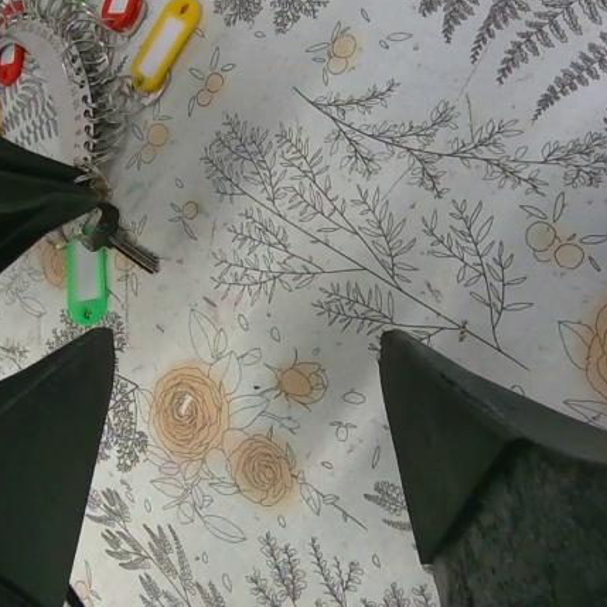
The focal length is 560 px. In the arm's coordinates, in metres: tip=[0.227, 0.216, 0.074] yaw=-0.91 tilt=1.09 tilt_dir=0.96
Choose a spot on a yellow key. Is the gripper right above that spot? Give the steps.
Yellow key: pixel (181, 13)
Going straight down, the gripper lands at: (337, 345)
Gap right in the picture ≈ -0.071 m
Gap up in the picture ≈ 0.156 m
Picture right, in the arm's axes = (cos(yaw), sin(yaw)) = (cos(-0.91), sin(-0.91)) = (0.614, -0.790)
Picture up, in the arm's axes = (-sin(yaw), cos(yaw)) = (0.790, 0.614)
Move = gap right · picture right + gap up · picture up = -0.071 · (0.614, -0.790) + 0.156 · (0.790, 0.614) = (0.080, 0.152) m
Target = tip + move = (0.227, 0.216) + (0.080, 0.152) = (0.307, 0.368) m
Length of the move = √(0.080² + 0.152²) = 0.172 m
Lined up (within 0.02 m)? 0.172 ≥ 0.02, so no
